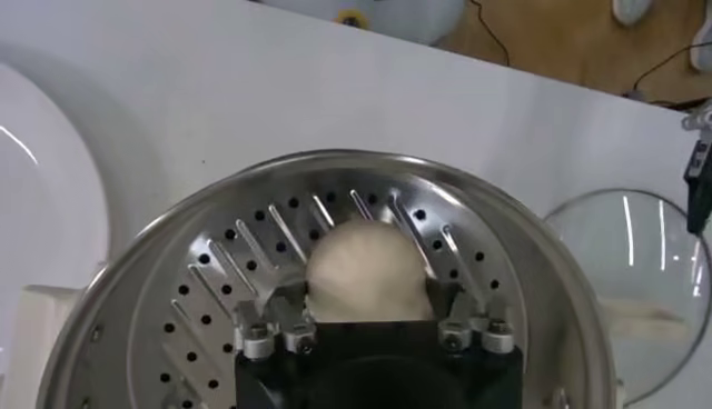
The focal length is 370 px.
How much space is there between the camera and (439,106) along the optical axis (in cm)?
39.2

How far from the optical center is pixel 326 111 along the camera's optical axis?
0.38 m

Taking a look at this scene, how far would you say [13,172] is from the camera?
340mm

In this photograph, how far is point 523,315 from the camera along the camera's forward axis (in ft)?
0.87

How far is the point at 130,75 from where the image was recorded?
1.138ft

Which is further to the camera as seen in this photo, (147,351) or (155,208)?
(155,208)

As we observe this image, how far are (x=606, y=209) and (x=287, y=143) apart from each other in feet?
1.26

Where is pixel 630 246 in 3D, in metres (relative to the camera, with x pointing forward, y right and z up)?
(0.450, 0.337, -0.044)

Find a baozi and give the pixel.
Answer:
(367,268)

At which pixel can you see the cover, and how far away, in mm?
(634, 278), 457 mm

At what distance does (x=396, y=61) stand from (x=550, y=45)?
3.051 feet

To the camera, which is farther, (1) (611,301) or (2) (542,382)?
(1) (611,301)

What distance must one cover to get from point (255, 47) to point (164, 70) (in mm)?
90

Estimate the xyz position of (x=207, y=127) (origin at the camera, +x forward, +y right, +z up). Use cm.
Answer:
(36.4, -15.1, 8.3)

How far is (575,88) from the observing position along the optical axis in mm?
409

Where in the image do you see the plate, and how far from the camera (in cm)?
[45, 212], 34.8 cm

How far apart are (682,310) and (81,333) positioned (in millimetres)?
631

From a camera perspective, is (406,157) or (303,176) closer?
(406,157)

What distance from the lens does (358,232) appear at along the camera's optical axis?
0.791 ft

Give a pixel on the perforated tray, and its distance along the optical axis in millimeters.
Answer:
(224, 278), 240 millimeters

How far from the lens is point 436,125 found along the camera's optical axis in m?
0.40
